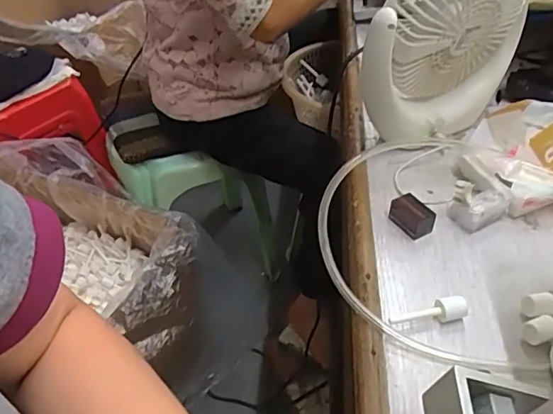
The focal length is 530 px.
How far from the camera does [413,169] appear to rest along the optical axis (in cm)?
58.3

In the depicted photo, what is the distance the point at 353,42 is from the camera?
0.80m

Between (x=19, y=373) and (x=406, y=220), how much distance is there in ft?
1.17

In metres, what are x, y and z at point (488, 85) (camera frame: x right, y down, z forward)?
(0.242, -0.139, 0.602)

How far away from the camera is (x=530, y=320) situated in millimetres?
411

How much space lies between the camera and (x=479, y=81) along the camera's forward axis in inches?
23.72

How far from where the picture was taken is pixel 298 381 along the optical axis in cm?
111.1

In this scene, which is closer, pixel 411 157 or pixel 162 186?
pixel 411 157

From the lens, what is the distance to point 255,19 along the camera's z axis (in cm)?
74.2

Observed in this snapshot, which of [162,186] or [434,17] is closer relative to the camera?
[434,17]

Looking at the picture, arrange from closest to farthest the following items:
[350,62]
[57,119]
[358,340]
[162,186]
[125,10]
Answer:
[358,340]
[350,62]
[162,186]
[57,119]
[125,10]

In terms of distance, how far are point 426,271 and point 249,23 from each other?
45.8 centimetres

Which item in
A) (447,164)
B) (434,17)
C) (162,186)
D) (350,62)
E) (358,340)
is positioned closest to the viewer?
(358,340)

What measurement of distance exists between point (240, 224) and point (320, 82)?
577mm

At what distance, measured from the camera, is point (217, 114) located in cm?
97.5

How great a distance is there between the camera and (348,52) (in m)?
0.79

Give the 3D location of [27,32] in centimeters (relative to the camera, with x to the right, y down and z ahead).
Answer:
(-72.1, -50.3, 152.2)

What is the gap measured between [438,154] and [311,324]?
63.1 cm

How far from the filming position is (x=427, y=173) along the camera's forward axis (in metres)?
0.58

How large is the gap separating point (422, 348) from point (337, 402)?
73.1 cm

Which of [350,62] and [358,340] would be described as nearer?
[358,340]

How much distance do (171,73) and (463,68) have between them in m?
0.54

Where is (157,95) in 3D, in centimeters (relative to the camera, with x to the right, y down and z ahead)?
(-23.0, -21.5, 101.5)
